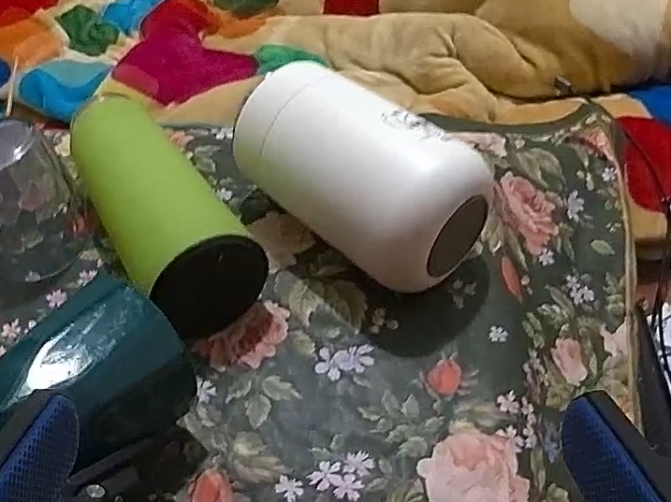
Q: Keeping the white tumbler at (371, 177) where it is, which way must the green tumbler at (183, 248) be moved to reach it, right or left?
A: right
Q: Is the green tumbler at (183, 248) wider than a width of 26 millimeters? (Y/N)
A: Y
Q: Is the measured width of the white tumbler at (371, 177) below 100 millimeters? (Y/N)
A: Y
